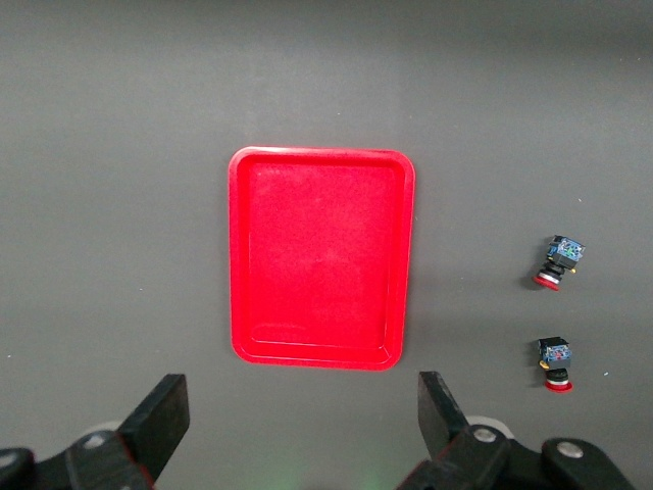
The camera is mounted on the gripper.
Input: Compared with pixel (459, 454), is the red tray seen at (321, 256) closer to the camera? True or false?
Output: False.
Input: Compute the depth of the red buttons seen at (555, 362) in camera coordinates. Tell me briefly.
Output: 590 millimeters or so.
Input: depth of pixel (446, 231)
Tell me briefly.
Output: About 592 millimeters.
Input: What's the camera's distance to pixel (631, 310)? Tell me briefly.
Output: I'd say 600 millimeters.
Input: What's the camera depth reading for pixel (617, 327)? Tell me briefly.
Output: The camera is 606 millimeters from pixel (617, 327).
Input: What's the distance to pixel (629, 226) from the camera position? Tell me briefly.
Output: Roughly 575 millimeters.
